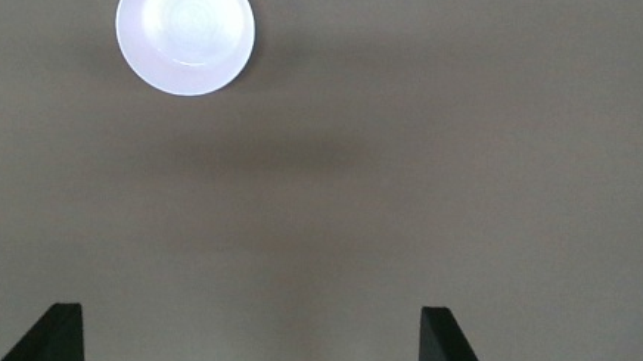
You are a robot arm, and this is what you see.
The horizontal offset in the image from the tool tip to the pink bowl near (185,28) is 89 mm left.
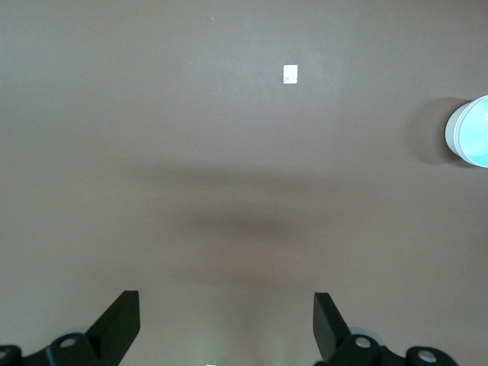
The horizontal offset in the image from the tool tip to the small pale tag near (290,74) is 86 mm right.
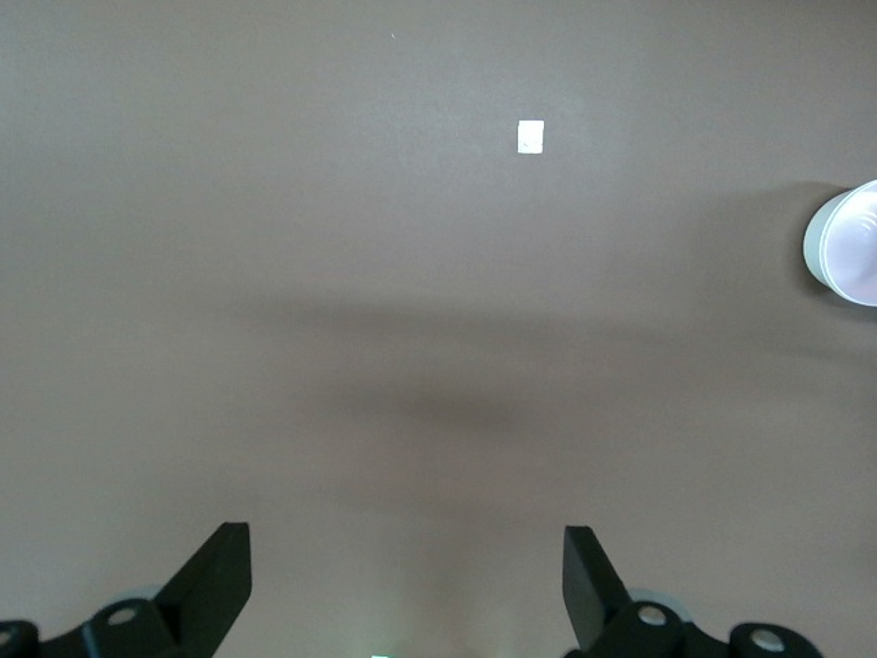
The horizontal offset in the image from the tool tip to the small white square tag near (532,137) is 98 mm right.
